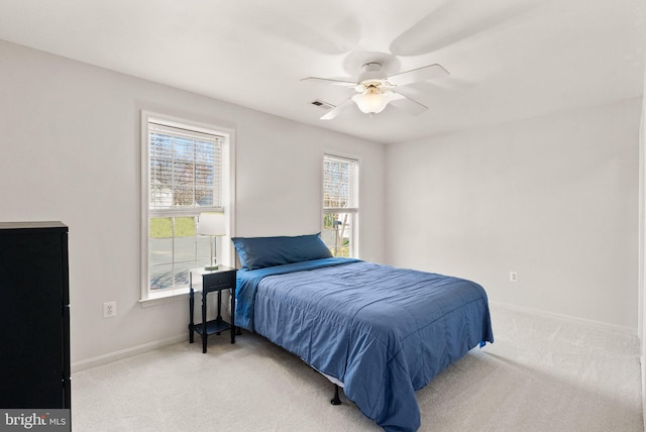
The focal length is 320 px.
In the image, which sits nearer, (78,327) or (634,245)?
(78,327)

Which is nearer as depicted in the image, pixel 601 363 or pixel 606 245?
pixel 601 363

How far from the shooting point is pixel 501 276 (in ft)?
13.9

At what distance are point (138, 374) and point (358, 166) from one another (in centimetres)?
386

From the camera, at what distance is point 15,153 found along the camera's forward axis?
2283mm

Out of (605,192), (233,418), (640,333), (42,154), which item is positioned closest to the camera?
(233,418)

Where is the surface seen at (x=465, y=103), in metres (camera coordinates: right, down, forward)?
(1.54, -1.21, 3.47)

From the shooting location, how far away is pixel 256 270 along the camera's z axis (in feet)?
10.8

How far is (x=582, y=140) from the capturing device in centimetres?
361

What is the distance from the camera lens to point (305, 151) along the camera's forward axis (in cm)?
428

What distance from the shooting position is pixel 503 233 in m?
4.23

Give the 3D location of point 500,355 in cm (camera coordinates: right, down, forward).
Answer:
(156, 123, 283)

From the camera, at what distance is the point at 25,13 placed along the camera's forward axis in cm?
194

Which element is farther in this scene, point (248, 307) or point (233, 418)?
point (248, 307)

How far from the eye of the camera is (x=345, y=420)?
198 centimetres

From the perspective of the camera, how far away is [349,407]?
211 cm

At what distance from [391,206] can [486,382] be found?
3400 mm

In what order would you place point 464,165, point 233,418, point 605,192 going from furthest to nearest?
point 464,165
point 605,192
point 233,418

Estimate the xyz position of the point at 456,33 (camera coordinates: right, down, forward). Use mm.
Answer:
(878, -1196, 2109)

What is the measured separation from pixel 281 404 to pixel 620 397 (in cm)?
231

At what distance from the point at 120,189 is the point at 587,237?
480 centimetres

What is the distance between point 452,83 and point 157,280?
10.9 ft

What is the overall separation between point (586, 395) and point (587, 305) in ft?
5.88
